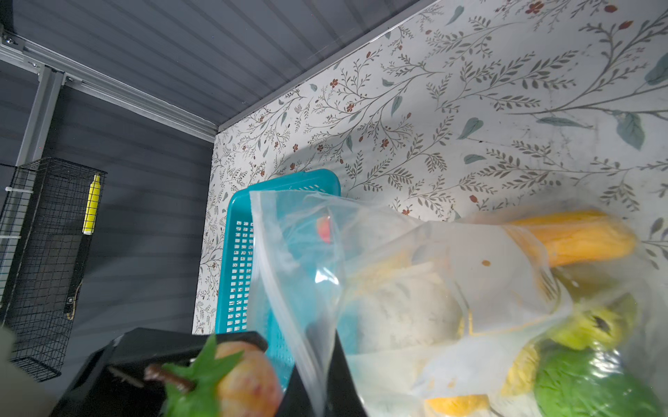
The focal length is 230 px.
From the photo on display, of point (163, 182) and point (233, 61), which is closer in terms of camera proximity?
point (233, 61)

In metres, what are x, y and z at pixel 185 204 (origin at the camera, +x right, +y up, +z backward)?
(-0.433, -0.005, -0.745)

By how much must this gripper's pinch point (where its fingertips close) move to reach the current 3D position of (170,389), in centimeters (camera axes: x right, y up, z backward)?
(-6.4, -2.5, -0.7)

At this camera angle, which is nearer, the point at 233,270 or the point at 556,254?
the point at 556,254

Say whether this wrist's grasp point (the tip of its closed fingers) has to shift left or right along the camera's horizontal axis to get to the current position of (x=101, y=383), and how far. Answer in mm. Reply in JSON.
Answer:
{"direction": "left", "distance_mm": 111}

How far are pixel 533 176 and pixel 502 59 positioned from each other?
14.4 centimetres

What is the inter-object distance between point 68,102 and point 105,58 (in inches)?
5.53

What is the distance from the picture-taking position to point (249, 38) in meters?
0.486

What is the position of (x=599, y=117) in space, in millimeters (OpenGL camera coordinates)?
(273, 79, -230)

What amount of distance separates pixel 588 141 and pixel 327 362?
325mm

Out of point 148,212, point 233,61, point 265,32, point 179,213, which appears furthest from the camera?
point 179,213

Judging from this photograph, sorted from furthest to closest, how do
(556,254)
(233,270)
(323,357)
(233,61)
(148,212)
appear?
(148,212) → (233,61) → (233,270) → (556,254) → (323,357)

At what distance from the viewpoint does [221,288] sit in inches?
16.44

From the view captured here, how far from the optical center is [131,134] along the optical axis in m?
0.658

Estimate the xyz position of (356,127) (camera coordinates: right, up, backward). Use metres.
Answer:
(0.062, 0.127, -0.419)

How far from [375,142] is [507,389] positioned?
1.038 feet

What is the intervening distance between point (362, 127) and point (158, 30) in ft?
1.482

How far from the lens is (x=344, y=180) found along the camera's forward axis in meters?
0.417

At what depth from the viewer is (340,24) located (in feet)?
1.480

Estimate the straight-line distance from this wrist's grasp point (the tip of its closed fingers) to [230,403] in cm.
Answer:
4.4

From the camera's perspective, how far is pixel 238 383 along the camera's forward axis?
99 millimetres

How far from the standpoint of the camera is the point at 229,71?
0.577m

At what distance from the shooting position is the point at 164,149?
28.25 inches

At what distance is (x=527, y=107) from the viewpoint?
0.879 ft

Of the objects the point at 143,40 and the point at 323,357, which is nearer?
the point at 323,357

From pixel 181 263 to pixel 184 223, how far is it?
11.6 cm

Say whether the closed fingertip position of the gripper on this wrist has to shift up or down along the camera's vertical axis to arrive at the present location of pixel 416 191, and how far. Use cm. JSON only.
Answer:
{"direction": "up", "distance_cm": 6.6}
